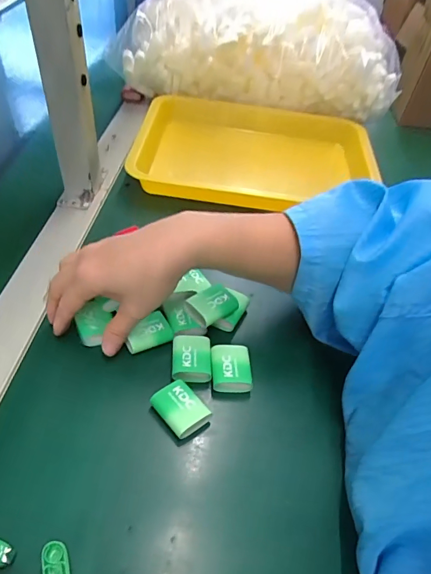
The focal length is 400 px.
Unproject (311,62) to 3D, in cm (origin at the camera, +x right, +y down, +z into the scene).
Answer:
(13.9, -31.5, 69.9)

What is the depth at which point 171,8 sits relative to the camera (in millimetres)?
669

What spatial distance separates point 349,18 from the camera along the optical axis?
0.695m

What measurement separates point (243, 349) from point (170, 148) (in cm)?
45.6

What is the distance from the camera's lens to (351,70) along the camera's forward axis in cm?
69.8

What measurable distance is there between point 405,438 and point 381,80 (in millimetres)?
604

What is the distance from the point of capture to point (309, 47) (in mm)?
683

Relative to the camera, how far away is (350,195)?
36.1 centimetres

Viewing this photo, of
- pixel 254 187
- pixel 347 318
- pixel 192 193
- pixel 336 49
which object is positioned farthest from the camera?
pixel 254 187

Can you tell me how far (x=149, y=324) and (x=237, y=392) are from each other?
4.03 inches

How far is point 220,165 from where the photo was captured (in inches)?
30.66

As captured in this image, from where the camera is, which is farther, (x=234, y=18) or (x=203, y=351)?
(x=234, y=18)

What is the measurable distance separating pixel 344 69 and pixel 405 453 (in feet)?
2.021

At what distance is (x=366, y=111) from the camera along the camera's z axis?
731 millimetres

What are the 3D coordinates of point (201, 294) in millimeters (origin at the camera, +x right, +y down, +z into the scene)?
(-14, 13, 379)

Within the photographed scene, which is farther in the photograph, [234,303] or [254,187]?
[254,187]

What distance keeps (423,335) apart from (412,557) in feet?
0.457

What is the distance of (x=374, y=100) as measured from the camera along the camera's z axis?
720 millimetres

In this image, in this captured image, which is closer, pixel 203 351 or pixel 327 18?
pixel 203 351

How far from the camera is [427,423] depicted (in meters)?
0.238

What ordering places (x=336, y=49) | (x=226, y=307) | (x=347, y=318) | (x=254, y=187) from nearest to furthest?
(x=347, y=318) → (x=226, y=307) → (x=336, y=49) → (x=254, y=187)

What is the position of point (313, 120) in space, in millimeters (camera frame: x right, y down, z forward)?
(150, -244, 716)
